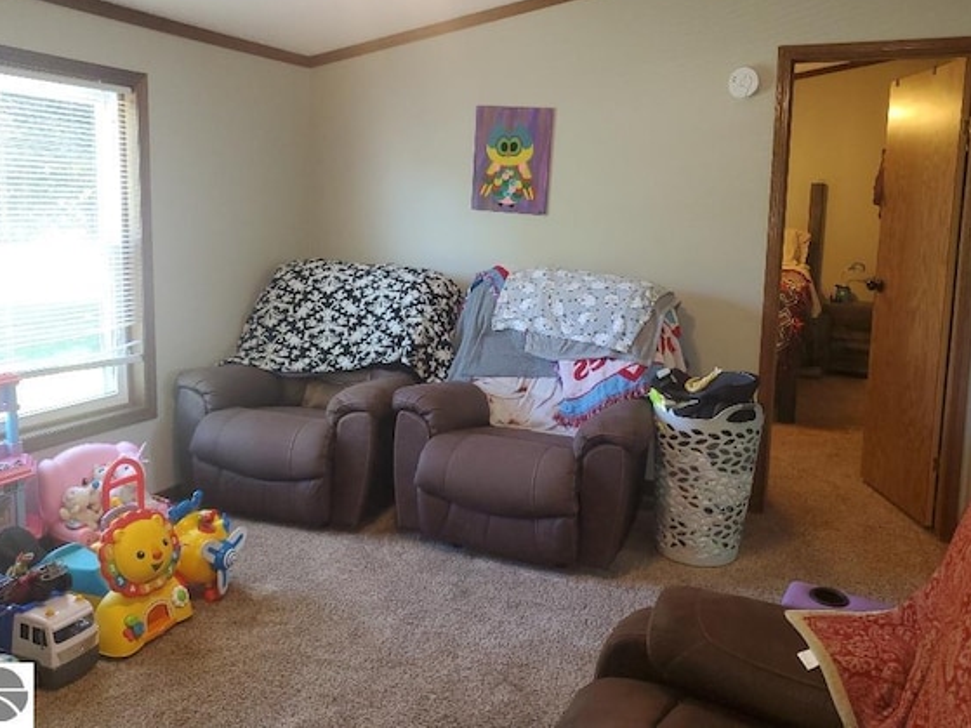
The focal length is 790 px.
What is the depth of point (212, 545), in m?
2.645
